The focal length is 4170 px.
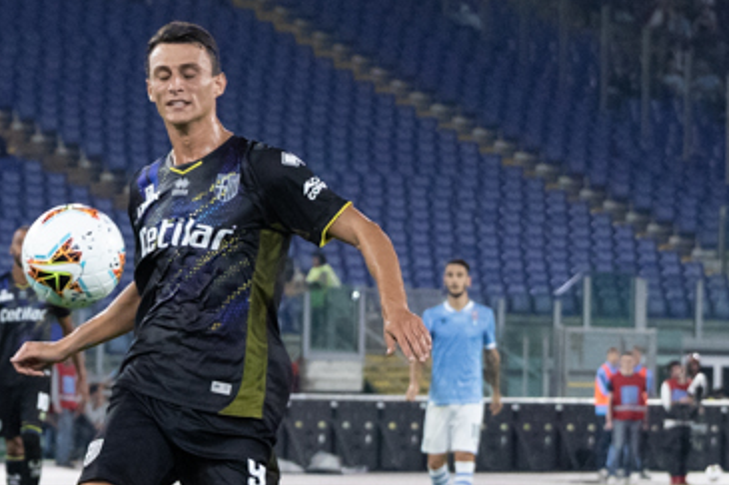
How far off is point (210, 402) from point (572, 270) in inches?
2376

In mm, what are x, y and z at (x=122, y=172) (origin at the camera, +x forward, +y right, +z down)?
(74483, -4322, -1250)

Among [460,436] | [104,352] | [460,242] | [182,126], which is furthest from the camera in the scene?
[460,242]

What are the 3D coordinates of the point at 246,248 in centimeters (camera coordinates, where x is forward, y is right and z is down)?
(1374, -39, 2)

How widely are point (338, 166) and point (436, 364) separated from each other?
40.8 metres

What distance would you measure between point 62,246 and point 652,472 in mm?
48036

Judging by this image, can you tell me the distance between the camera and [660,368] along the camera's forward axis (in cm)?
6760

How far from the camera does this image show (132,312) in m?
14.7

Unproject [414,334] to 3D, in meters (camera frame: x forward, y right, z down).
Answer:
(12.40, 0.15, 0.27)

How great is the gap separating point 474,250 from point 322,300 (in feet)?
36.8

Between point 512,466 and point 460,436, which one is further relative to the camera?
point 512,466

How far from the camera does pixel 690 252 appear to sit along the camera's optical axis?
7664 centimetres

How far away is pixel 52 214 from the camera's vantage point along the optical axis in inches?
719

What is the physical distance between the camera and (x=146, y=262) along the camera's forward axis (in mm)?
13985

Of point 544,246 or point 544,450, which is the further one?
point 544,246

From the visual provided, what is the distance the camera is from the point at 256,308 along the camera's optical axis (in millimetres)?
13761

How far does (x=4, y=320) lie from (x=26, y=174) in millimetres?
41314

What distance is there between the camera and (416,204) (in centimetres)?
7453

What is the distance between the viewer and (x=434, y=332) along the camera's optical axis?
3735 cm

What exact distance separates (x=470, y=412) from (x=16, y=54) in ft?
146

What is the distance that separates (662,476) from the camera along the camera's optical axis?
65072mm

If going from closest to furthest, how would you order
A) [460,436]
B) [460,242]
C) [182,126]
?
[182,126], [460,436], [460,242]
